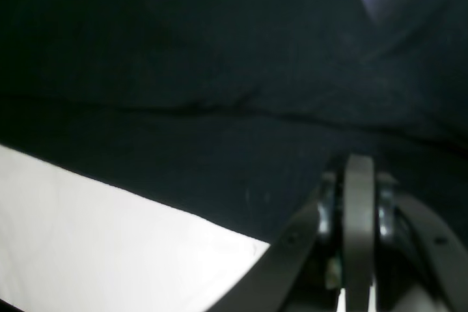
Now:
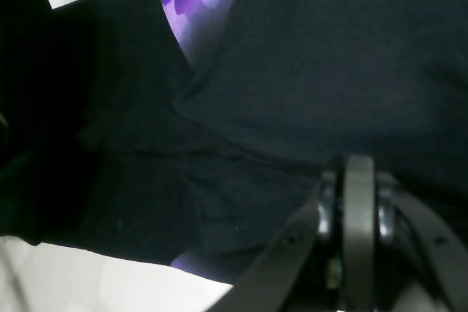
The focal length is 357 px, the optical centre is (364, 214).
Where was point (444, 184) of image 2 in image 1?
out of view
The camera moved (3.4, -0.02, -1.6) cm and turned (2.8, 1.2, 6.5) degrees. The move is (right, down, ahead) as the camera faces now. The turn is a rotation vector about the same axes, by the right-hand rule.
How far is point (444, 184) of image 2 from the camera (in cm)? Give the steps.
In image 1: out of view, so can't triangulate
Estimated depth ~ 15.4 cm
